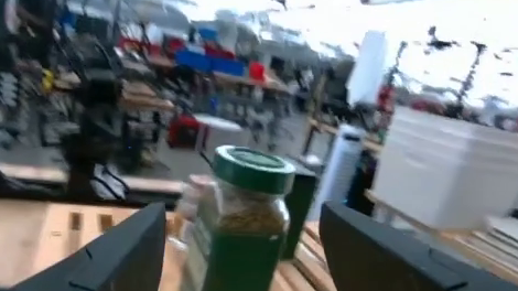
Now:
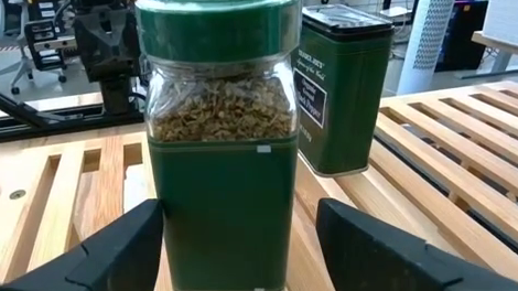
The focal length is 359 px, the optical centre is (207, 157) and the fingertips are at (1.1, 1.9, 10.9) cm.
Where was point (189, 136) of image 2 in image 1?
[239, 227]
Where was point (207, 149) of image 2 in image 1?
[245, 235]
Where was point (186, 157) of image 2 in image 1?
[233, 238]
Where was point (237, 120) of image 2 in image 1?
[264, 222]
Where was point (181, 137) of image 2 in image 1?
[236, 227]
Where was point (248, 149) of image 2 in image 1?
[265, 237]
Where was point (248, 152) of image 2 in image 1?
[265, 238]
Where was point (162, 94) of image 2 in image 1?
[227, 201]
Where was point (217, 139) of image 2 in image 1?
[252, 230]
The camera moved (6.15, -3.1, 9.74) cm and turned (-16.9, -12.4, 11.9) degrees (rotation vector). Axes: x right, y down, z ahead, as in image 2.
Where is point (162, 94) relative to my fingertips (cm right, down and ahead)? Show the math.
Match in image 1: (227, 201)
Lens distortion: small
Corrected for the turn = (227, 201) rotated by (16.9, 12.4, -11.9) degrees = (306, 80)
Shift in x = 306 − 162 = 144 px
Pixels from centre = 306 − 207 = 99 px
Depth = (focal length × move right − pixels from centre × move ahead) ÷ shift = (359 × 6.15 − 99 × 9.74) ÷ 144 = (2207.85 − 964.26) ÷ 144 = 1243.59 ÷ 144 = 8.6 cm
Right of the camera = (x − centre x) × depth ÷ focal length = (162 − 207) × 8.6 ÷ 359 = -1.1 cm
Down from the camera = (y − centre y) × depth ÷ focal length = (94 − 157) × 8.6 ÷ 359 = -1.5 cm
From the fingertips = (right, down, depth) − fingertips = (-1.1, -1.5, 8.6) − (1.1, 1.9, 10.9) = (-2.2, -3.4, -2.3) cm
Between the fingers? no
